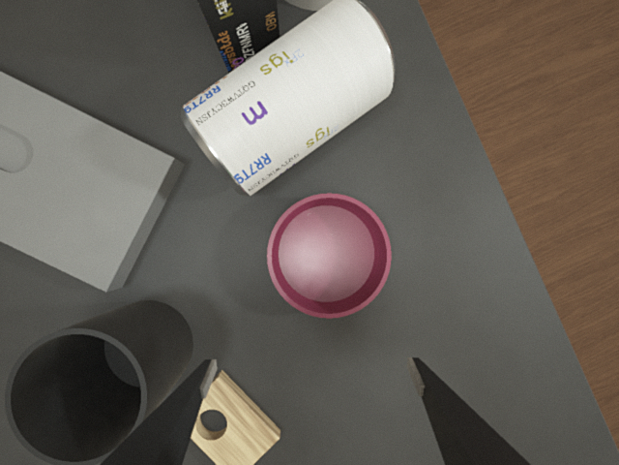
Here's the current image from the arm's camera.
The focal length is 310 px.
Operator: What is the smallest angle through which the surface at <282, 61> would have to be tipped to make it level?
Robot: 16 deg.
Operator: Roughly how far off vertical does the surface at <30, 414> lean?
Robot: 0 deg.
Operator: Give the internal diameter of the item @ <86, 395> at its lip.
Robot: 6.3 centimetres.
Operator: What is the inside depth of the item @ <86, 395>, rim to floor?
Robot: 7.2 centimetres.
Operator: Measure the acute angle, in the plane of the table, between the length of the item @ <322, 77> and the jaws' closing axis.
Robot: 36 deg.
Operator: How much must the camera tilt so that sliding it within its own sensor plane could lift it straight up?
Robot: 88 deg.
